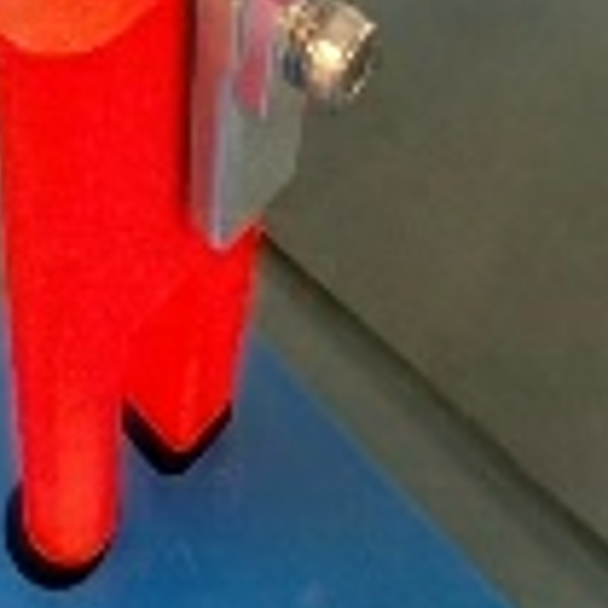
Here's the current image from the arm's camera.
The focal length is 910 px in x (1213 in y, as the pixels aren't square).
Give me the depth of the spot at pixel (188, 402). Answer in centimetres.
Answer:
18.5 centimetres
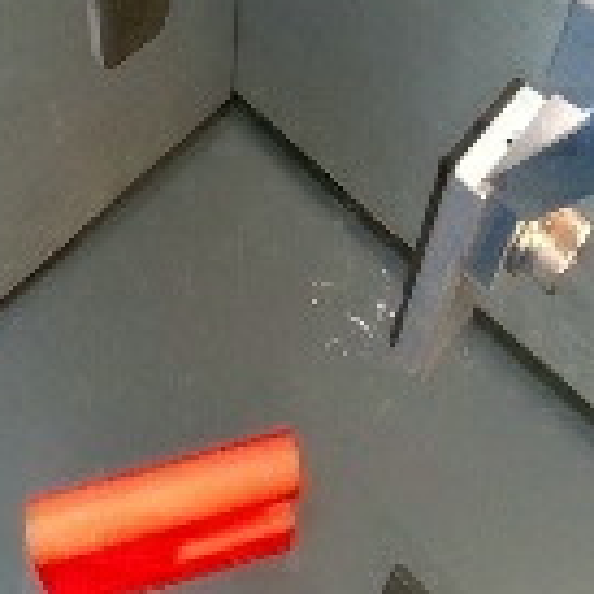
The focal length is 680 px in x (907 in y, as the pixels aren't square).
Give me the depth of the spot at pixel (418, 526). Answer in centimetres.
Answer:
30.3 centimetres
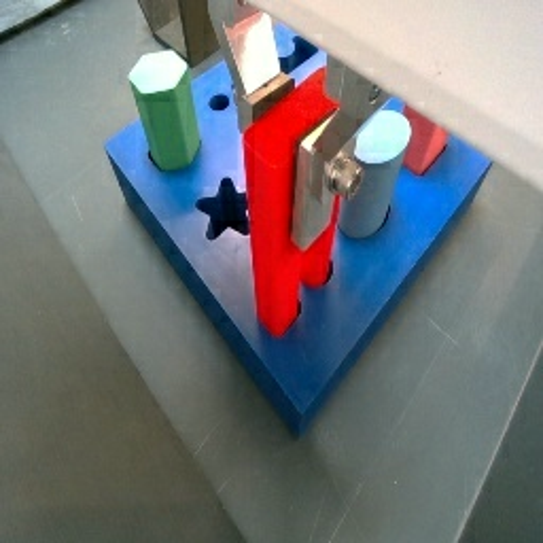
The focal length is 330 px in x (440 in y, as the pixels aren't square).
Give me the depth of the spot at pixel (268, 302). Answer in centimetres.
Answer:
17.6 centimetres
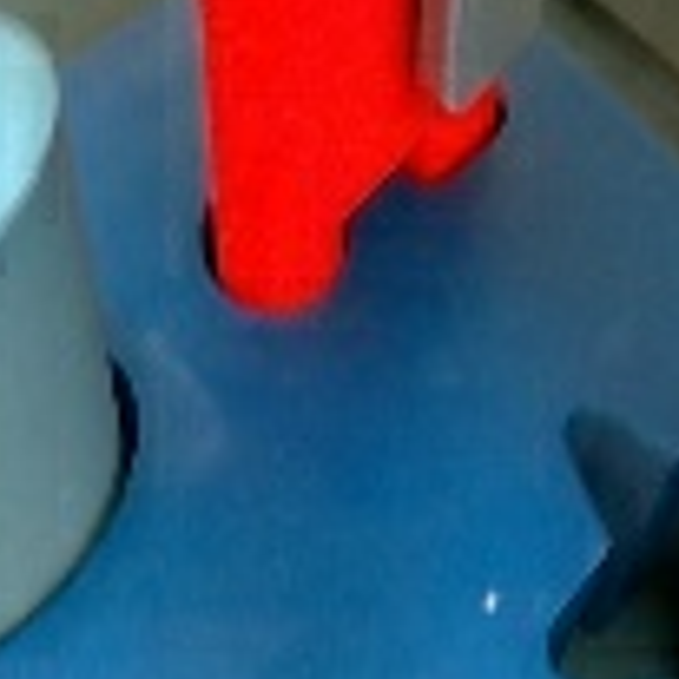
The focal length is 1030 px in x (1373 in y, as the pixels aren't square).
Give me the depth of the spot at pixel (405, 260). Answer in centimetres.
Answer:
16.3 centimetres
